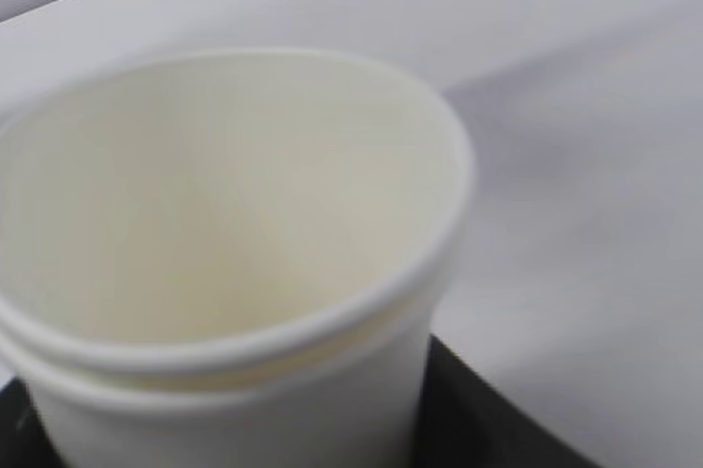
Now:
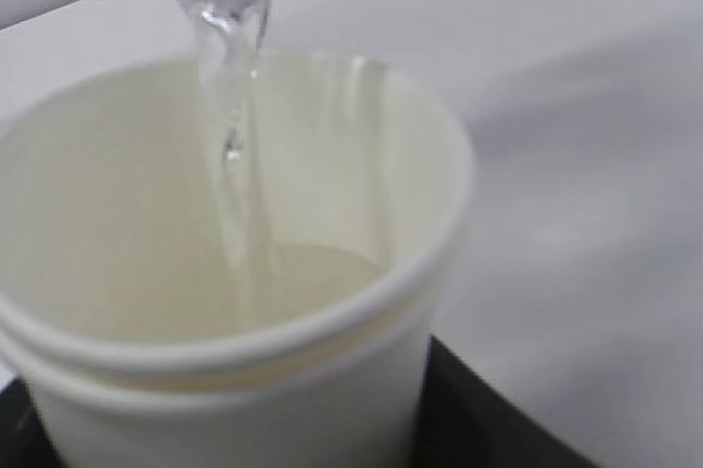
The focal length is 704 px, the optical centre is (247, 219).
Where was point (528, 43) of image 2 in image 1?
[460, 40]
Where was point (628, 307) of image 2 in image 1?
[535, 275]
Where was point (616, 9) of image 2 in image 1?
[541, 7]
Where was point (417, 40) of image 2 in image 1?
[360, 39]
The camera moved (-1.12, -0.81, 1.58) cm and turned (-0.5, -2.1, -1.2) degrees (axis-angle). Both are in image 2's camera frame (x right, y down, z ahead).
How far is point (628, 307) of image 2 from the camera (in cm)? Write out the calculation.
Match in image 1: (535, 275)
Lens distortion: small
Without the rotation = (535, 275) rotated by (0.5, 2.1, 1.2) degrees = (564, 276)
Parallax in x = 564 - 628 = -64 px
Pixels from centre = 564 - 247 = 317 px
Depth = (focal length * move right - pixels from centre * move ahead) / parallax = (704 * (-1.12) - 317 * 1.58) / (-64) = (-788.48 - 500.86) / (-64) = -1289.34 / (-64) = 20.1 cm
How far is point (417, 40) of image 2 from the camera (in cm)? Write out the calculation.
Match in image 1: (360, 39)
Lens distortion: small
Without the rotation = (360, 39) rotated by (0.5, 2.1, 1.2) degrees = (391, 34)
Parallax in x = 391 - 417 = -26 px
Pixels from centre = 391 - 247 = 144 px
Depth = (focal length * move right - pixels from centre * move ahead) / parallax = (704 * (-1.12) - 144 * 1.58) / (-26) = (-788.48 - 227.52) / (-26) = -1016 / (-26) = 39.1 cm
